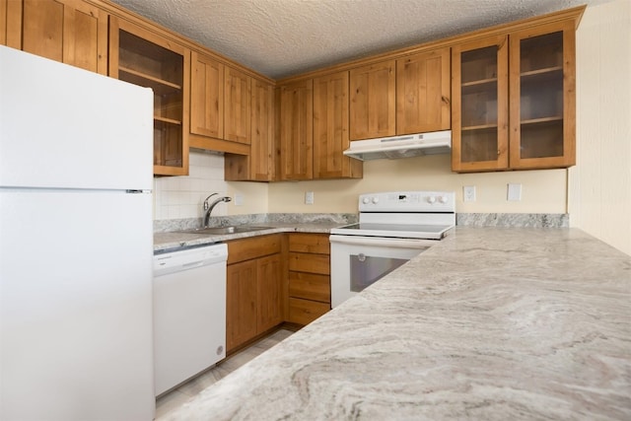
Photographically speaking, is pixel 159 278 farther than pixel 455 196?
No

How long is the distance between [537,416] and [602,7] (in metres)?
2.85

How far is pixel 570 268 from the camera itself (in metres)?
0.90

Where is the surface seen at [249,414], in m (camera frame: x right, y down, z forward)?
(-0.06, 0.19, 0.30)

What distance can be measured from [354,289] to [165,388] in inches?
52.1

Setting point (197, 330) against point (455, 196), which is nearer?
point (197, 330)

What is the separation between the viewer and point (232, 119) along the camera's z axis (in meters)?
2.60

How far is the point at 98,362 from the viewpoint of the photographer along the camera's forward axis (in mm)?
1311

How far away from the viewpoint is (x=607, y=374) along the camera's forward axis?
14.5 inches

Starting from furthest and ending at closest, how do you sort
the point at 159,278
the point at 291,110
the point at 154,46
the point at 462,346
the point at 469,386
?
the point at 291,110
the point at 154,46
the point at 159,278
the point at 462,346
the point at 469,386

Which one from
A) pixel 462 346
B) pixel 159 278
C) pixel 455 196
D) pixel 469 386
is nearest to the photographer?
pixel 469 386

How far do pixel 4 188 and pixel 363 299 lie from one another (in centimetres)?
123

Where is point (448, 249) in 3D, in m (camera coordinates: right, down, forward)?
(0.52, 0.16, 1.28)

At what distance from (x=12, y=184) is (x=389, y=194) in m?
2.28

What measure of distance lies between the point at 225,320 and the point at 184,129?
131 centimetres

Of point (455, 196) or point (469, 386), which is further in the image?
point (455, 196)

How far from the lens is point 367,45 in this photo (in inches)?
99.8

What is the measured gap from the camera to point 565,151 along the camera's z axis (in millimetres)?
1976

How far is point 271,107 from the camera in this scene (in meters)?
3.03

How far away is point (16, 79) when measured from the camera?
1085mm

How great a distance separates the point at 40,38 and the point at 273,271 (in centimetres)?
193

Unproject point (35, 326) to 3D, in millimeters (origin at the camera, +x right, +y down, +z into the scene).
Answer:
(-990, 410, 1142)

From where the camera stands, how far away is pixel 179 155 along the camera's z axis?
2.20 meters
